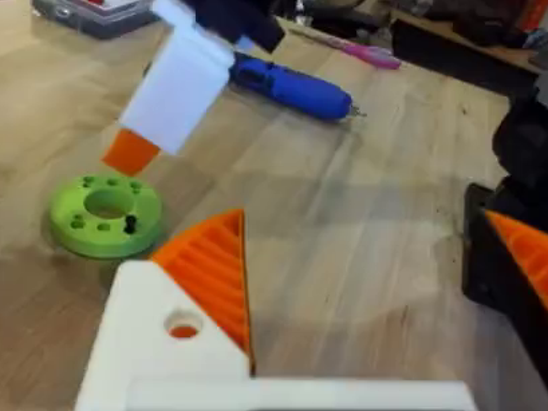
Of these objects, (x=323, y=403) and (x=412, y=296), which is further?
(x=412, y=296)

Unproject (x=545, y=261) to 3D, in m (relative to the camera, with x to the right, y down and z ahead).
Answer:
(0.077, 0.016, 0.144)

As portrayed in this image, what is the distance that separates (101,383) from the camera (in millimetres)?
95

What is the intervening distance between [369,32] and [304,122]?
1.00 m

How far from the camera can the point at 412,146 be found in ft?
2.14

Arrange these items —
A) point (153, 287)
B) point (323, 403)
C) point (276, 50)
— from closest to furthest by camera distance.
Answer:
point (323, 403) → point (153, 287) → point (276, 50)

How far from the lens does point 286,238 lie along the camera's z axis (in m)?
0.44

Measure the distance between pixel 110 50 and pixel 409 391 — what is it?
66.7 cm

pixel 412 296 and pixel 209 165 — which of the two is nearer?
pixel 412 296

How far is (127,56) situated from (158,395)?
2.090 feet

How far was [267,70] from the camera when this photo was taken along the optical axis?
64.0 centimetres

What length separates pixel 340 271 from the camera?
42.1 cm

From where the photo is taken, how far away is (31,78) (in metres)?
0.55

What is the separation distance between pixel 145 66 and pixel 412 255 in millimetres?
421

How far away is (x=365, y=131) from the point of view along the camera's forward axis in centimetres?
65.0

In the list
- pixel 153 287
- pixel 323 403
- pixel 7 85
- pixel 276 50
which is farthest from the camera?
pixel 276 50

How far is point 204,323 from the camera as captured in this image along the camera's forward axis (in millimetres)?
112

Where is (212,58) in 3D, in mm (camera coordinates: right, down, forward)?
(-34, -81, 266)

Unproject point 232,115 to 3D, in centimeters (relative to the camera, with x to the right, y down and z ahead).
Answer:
(-5.1, -11.0, 59.6)

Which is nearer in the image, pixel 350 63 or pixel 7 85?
pixel 7 85

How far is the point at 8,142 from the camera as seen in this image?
44.3 cm

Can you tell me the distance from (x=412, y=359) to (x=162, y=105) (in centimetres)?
25.3

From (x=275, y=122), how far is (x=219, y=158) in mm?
125
